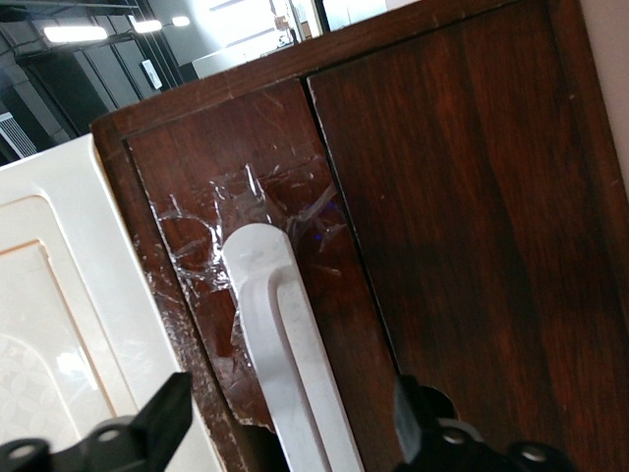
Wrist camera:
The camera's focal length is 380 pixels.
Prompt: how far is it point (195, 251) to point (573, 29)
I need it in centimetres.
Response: Best guess: 18.2 cm.

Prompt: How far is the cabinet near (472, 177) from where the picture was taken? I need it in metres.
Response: The depth is 0.162 m.

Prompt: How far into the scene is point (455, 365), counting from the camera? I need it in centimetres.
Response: About 17.5 cm from the camera.

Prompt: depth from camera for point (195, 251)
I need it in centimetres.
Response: Maybe 17.0 cm.

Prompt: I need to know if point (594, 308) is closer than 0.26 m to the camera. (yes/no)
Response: Yes.

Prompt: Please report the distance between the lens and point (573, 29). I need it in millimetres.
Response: Close to 153 mm.

